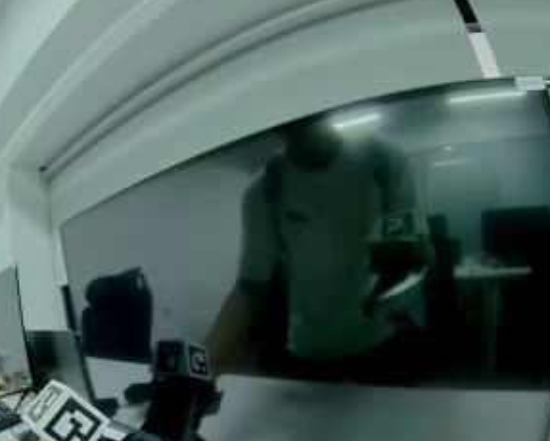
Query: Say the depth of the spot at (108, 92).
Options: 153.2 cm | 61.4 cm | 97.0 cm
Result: 97.0 cm
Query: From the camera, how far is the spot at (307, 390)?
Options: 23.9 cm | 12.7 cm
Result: 23.9 cm
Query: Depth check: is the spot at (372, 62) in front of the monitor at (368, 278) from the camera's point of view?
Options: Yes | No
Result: No
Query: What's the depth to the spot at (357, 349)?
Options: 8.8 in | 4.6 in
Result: 8.8 in
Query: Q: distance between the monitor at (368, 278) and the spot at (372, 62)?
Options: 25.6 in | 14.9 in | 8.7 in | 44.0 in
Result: 25.6 in
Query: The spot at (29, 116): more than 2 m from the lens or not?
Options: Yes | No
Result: No
